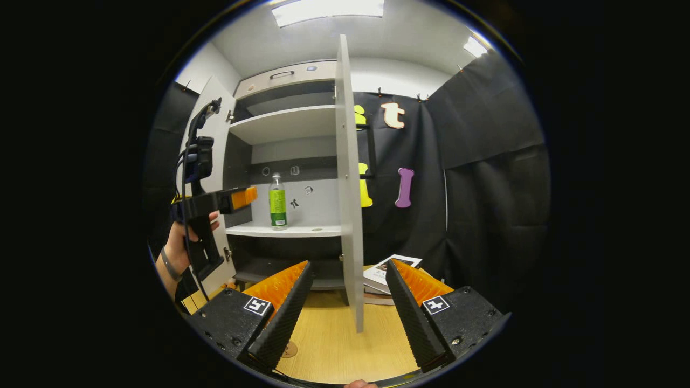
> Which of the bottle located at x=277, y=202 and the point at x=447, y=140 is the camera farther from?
point at x=447, y=140
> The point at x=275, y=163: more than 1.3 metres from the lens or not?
No
